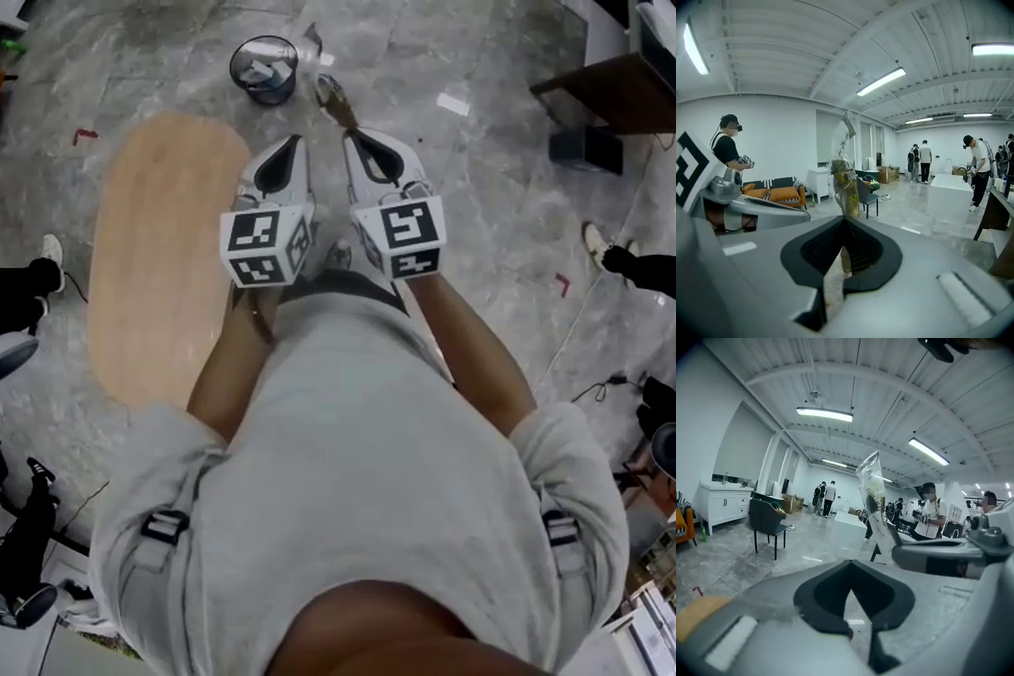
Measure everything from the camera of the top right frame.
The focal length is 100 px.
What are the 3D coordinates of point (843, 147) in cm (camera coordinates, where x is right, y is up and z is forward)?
(-0.2, 3.2, 14.3)

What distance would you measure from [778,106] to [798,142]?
107.4 cm

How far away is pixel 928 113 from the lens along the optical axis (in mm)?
2704

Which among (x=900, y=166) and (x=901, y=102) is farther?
(x=900, y=166)

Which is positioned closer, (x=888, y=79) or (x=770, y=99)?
(x=888, y=79)

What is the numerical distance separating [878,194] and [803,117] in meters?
2.919

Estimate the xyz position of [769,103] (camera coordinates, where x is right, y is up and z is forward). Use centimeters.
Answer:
(-180.4, 155.6, 177.4)

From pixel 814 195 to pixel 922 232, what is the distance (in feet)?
8.263

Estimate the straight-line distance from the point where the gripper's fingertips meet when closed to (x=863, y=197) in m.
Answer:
1.286

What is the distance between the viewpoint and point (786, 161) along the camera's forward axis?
2.212 meters

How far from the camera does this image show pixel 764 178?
1.921 metres

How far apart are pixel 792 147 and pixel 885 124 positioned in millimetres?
4246

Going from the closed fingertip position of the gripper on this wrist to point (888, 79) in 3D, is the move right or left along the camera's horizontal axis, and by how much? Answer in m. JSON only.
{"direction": "right", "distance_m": 0.810}

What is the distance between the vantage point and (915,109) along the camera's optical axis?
2.976 meters

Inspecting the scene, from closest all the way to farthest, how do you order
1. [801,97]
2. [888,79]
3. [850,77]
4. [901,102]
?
[888,79], [850,77], [801,97], [901,102]

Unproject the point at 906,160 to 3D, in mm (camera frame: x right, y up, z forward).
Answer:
(3152, 418, 4674)

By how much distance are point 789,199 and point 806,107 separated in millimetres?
2342

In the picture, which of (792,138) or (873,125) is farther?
(873,125)

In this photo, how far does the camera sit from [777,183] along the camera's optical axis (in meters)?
2.040

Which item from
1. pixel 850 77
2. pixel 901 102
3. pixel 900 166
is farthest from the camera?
pixel 900 166

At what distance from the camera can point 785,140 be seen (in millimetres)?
2146

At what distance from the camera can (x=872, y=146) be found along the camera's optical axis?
4.183m

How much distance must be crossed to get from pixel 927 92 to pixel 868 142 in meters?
2.765

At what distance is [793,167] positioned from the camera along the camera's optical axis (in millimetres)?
2315

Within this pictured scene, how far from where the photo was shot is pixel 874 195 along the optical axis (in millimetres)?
1603

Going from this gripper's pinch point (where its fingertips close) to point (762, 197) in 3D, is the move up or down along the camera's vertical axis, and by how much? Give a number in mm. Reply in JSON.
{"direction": "down", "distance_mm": 490}

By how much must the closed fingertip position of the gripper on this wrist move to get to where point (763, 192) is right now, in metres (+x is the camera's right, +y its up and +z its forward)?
(-1.575, -0.410, 1.495)
